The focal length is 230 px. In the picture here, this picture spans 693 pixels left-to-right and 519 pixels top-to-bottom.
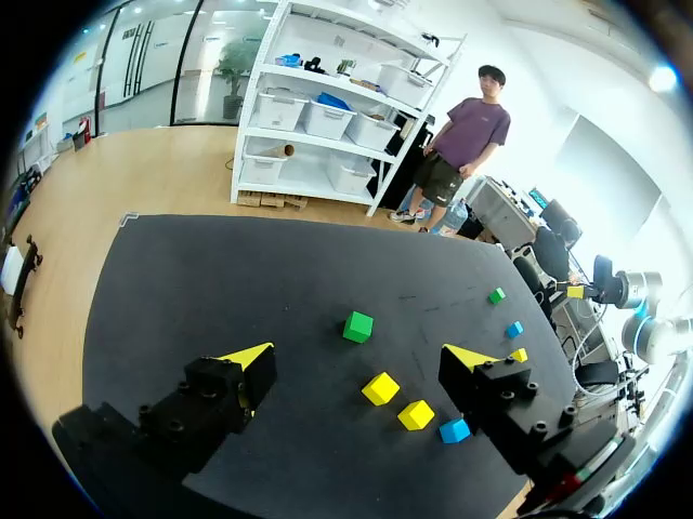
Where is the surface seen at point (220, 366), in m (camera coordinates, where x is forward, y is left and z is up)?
(0.068, 0.051, -0.038)

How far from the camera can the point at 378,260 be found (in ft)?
1.45

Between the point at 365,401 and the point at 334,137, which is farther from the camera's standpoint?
the point at 334,137

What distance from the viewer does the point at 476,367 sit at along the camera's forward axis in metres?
0.07

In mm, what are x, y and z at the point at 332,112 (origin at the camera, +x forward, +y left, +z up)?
(1137, 142, 902)

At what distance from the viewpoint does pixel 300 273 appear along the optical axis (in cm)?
34.6

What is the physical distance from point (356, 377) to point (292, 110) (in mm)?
1346

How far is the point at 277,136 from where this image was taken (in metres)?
1.15

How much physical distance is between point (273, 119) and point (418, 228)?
154.0 cm

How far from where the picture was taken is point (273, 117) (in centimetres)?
105.2

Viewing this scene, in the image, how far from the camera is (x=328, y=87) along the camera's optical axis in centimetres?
129.1

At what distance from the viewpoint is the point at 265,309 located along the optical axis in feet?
0.93

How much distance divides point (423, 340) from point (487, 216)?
296.0 centimetres

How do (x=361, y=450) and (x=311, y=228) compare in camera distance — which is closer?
(x=361, y=450)

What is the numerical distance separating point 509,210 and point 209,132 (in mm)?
3786

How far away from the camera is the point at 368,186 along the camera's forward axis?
1.93 meters

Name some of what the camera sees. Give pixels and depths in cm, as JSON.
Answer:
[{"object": "yellow neighbour", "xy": [416, 413], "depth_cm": 23.5}]

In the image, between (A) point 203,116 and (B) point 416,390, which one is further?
(A) point 203,116
